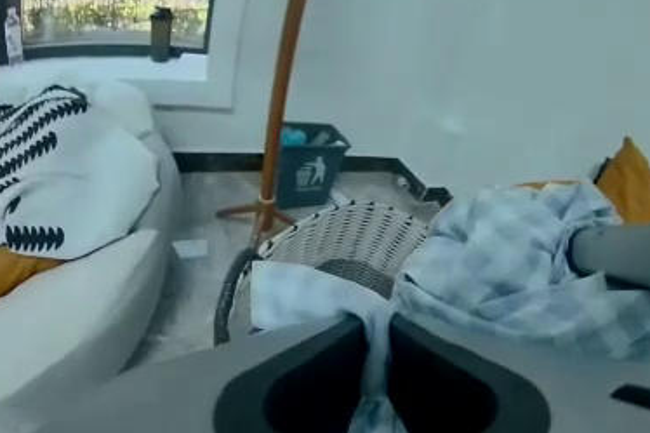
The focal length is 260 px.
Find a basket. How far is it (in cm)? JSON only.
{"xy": [362, 244], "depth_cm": 50.5}
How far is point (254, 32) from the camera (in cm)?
74.3
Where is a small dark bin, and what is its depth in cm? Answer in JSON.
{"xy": [308, 167], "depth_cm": 86.4}
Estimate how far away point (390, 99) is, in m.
1.111
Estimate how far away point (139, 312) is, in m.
0.366
